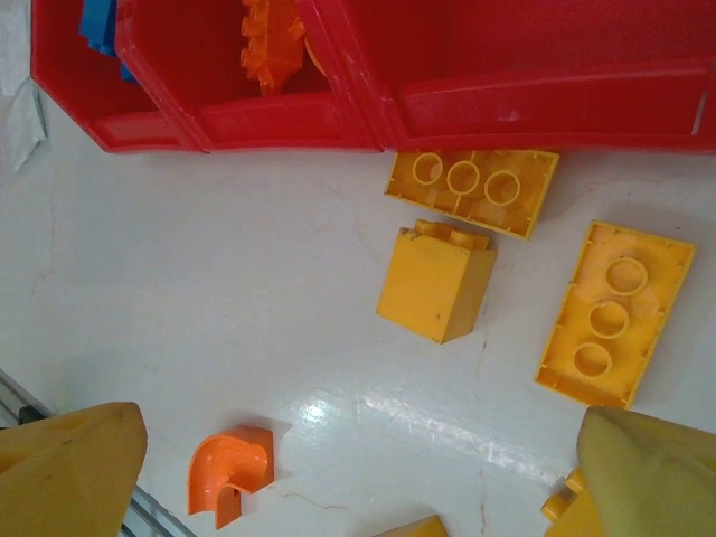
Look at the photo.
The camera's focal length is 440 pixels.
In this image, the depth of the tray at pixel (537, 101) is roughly 14 cm.
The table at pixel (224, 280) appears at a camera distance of 29 cm.
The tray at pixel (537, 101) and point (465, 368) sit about 11 cm from each other.
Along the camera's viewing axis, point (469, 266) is 16 cm out.
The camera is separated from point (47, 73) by 28 cm.
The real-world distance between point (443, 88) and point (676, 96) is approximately 7 cm.
